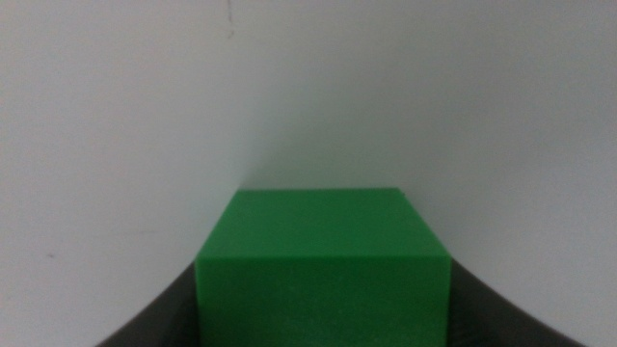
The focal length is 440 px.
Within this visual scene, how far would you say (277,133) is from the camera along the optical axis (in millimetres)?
133

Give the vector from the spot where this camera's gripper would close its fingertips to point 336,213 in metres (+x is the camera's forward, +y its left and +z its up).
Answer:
(0.000, -0.004, 0.020)

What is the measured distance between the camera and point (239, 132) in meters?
0.132

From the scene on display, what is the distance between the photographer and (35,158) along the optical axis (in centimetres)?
13.2

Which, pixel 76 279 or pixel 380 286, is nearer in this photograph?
pixel 380 286

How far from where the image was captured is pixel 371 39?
128mm

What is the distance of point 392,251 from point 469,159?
54 mm

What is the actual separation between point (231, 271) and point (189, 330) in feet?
0.047

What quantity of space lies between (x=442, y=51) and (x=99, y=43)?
0.099 meters

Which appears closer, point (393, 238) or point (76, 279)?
point (393, 238)

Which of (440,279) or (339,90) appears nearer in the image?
(440,279)

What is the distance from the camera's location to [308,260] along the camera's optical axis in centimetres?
9.3

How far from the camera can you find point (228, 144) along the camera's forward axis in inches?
5.23

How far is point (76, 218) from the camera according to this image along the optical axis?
136 mm

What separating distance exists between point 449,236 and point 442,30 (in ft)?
0.208

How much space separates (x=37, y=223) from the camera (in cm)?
13.6

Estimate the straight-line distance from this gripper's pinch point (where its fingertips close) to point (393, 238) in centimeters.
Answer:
2.8

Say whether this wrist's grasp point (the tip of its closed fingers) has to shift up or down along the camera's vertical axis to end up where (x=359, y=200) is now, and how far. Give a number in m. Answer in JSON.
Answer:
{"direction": "up", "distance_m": 0.023}

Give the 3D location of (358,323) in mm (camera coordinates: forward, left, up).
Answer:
(95, -11, -33)

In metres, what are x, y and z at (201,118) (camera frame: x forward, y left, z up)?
(0.131, 0.032, 0.017)

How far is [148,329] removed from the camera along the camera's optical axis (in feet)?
0.267

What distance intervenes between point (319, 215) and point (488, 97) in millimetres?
63

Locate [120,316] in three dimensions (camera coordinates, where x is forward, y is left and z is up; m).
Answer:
(0.144, 0.061, -0.047)

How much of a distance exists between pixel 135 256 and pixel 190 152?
0.126ft

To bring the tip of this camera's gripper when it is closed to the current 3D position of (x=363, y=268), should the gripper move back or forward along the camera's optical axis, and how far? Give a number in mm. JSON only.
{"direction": "back", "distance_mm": 26}
